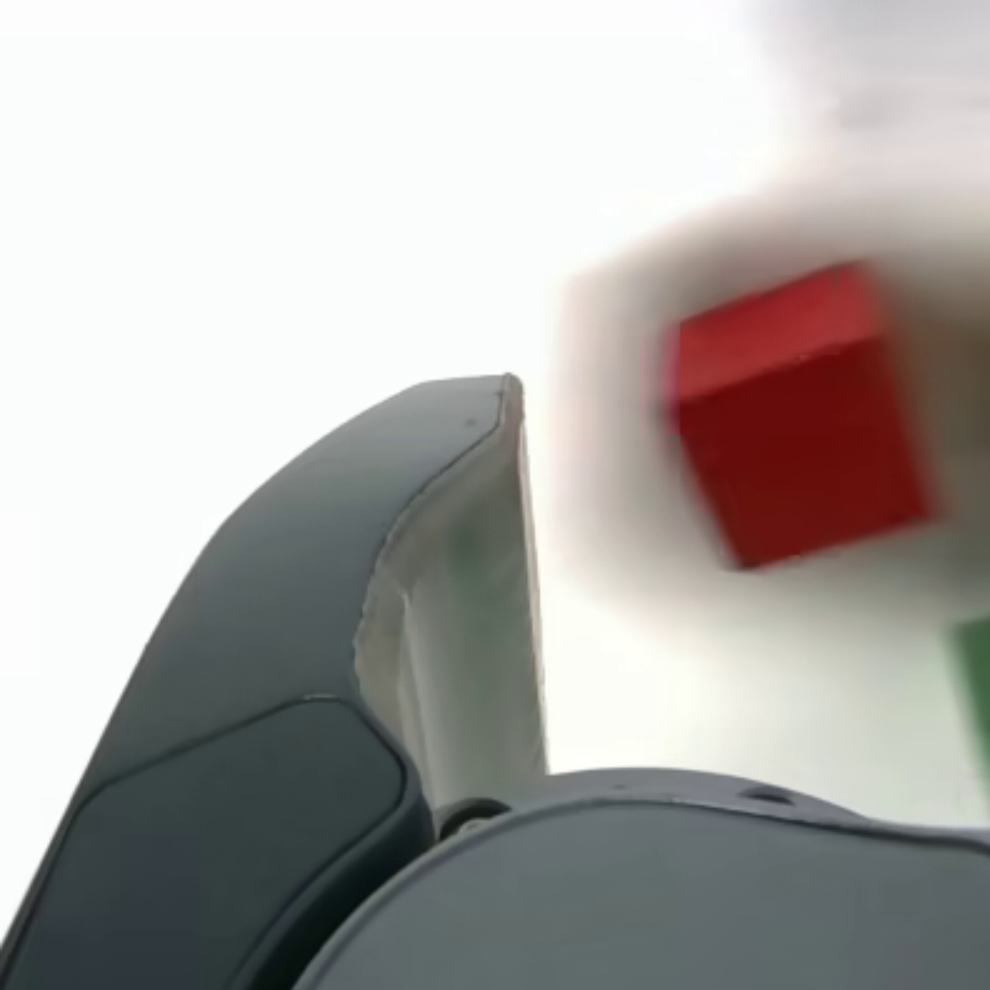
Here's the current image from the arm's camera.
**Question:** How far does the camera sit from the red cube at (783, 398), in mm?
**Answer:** About 173 mm from the camera.

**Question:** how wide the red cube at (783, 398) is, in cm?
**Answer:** About 3.8 cm across.

